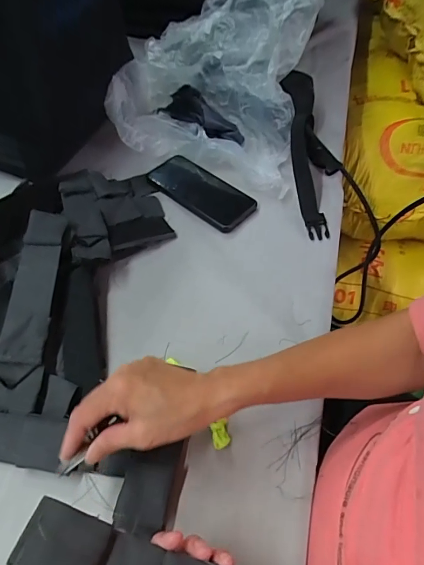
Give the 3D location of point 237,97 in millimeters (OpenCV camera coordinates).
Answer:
(39, -274, 613)

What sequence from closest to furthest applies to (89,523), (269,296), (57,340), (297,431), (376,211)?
(89,523) → (297,431) → (57,340) → (269,296) → (376,211)

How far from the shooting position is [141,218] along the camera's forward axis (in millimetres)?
560

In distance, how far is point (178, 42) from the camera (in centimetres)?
68.9

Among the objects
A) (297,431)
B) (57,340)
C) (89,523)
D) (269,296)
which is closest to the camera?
(89,523)

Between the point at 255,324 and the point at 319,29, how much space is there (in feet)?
2.20

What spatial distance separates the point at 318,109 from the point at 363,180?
0.717 ft

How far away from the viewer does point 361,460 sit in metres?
0.34

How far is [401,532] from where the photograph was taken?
25.3 cm

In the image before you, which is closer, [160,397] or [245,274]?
[160,397]

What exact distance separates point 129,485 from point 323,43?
0.87 metres

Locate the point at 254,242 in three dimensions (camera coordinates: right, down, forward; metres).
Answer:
(0.059, -0.054, 0.557)

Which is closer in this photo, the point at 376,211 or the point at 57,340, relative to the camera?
the point at 57,340

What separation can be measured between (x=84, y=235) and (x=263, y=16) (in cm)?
41.8

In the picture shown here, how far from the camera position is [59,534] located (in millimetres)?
257

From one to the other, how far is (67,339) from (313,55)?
27.26 inches

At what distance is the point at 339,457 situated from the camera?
1.219 feet

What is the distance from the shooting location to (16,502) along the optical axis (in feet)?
1.19

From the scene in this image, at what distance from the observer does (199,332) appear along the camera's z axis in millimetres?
467

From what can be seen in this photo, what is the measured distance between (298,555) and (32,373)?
0.31 metres

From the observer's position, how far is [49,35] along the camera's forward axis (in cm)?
54.5

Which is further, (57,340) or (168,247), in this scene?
(168,247)

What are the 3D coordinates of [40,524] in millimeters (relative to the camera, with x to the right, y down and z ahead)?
(-114, 162, 257)
